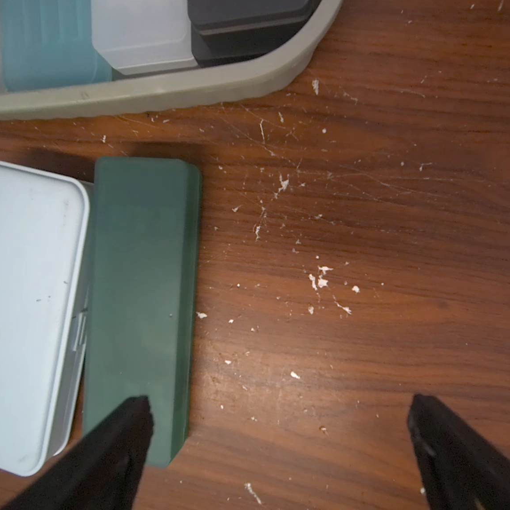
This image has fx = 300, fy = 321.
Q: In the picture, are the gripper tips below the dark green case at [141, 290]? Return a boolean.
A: True.
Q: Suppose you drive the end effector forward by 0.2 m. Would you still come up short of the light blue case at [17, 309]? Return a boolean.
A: False
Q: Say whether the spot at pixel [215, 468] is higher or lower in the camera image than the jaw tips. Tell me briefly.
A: The spot at pixel [215, 468] is lower in the camera image.
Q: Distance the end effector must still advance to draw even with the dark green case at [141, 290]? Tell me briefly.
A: 0.107 m forward.
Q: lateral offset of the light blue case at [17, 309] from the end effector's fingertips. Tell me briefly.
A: For the light blue case at [17, 309]: 0.177 m left.
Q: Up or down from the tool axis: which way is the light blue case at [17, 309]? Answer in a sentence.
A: In the gripper frame, the vertical direction toward the light blue case at [17, 309] is down.
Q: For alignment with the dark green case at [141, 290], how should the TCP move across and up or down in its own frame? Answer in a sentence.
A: To center the dark green case at [141, 290] on the tool axis, the gripper moves 0.086 m left and 0.029 m down.
